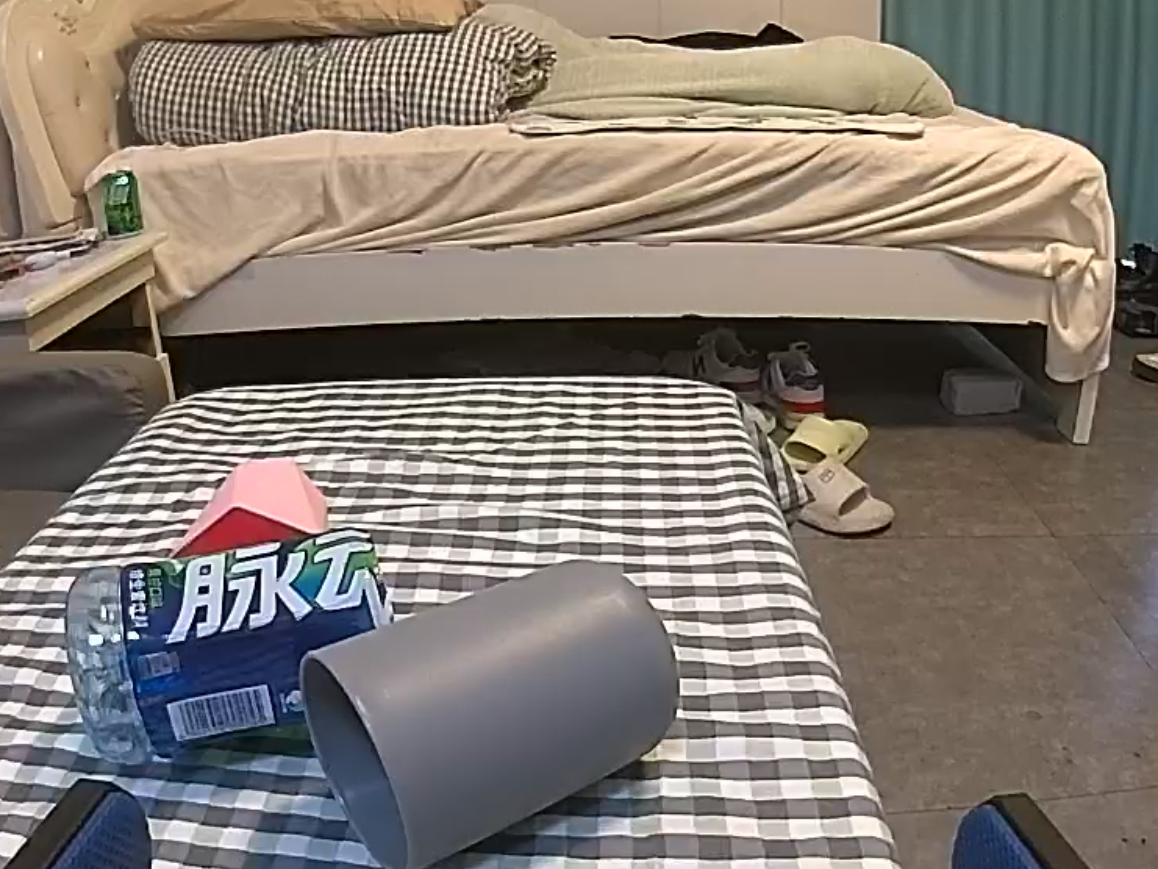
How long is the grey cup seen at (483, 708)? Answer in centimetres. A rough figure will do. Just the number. 12
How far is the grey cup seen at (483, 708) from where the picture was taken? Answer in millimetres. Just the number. 258
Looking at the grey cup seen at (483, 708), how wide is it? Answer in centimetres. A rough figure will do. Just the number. 7
